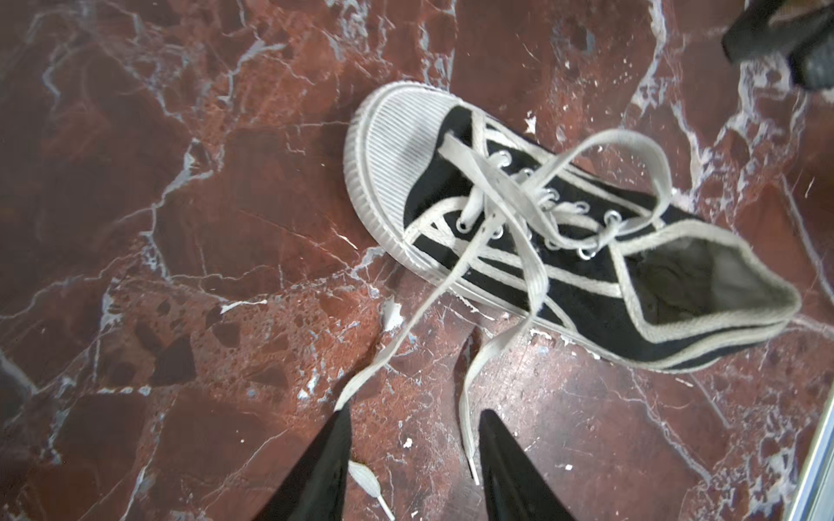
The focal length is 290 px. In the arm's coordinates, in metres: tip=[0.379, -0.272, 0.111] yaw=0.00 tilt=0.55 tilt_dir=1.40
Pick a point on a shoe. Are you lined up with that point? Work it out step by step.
Shoe: pixel (609, 268)
Spot straight below the gripper: (396, 356)
Offset right in the image ≈ 0.091 m
Offset up in the image ≈ 0.050 m
Image right, in the arm's axes = (cos(yaw), sin(yaw)) = (cos(0.00), sin(0.00)) = (1.000, 0.000)
Image up, in the arm's axes = (-sin(yaw), cos(yaw)) = (0.000, 1.000)
Move = offset right * image right + offset up * image up = 0.091 * (1.000, 0.000) + 0.050 * (0.000, 1.000) = (0.091, 0.050) m
Goal = tip + move = (0.379, -0.272) + (0.091, 0.050) = (0.470, -0.222) m
Distance to move = sqrt(0.091^2 + 0.050^2) = 0.104 m
Lined up (within 0.02 m)? 0.104 >= 0.02, so no
